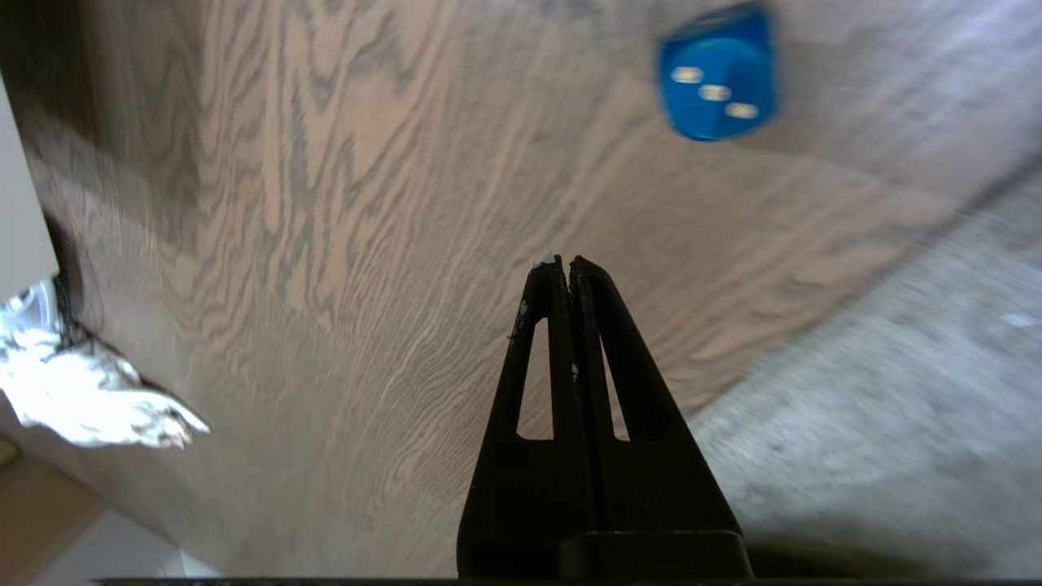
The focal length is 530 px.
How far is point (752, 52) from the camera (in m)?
0.224
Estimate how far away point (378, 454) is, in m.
0.709
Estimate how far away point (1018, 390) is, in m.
0.327
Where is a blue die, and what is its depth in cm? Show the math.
Location: (714, 58)
Endpoints: (660, 79), (772, 67)
Apparent span = √((772 − 660)² + (79 − 67)²) = 113 px
Real span ≈ 4.7 cm
Distance = focal length × real span / apparent span = 530 × 4.7 / 113 = 22.0 cm
